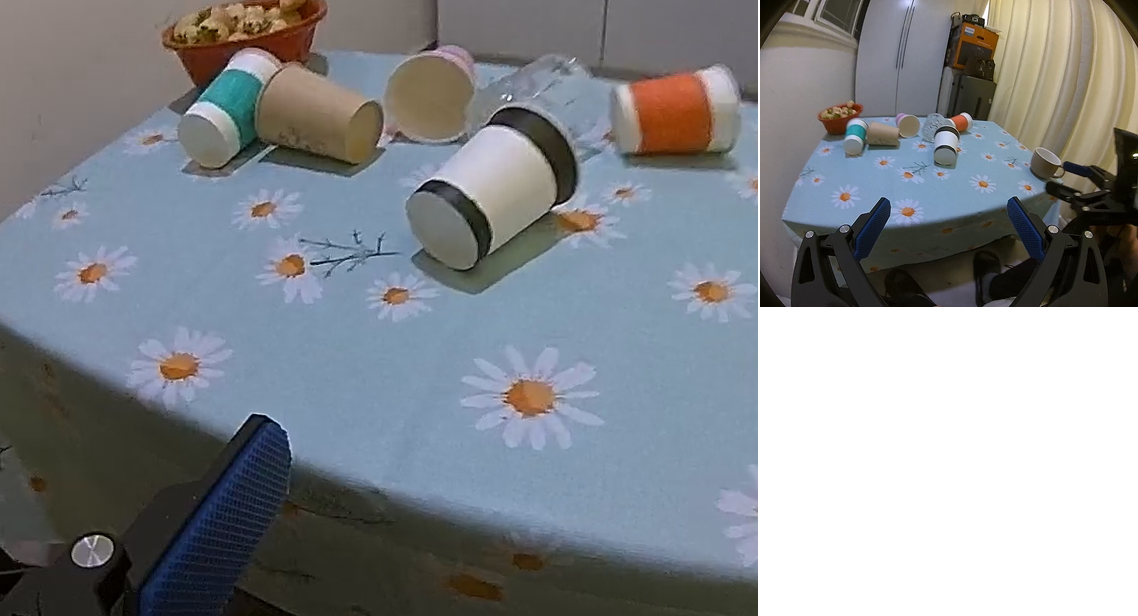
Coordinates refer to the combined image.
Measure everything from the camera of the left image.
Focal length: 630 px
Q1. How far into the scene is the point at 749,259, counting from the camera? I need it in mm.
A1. approx. 334 mm

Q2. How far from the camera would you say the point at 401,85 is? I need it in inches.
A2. approx. 18.6 in

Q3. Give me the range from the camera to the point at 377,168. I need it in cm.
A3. approx. 46.8 cm

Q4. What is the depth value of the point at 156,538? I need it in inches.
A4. approx. 3.3 in

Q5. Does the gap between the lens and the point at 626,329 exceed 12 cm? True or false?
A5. true

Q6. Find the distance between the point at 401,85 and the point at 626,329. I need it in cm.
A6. approx. 27.5 cm

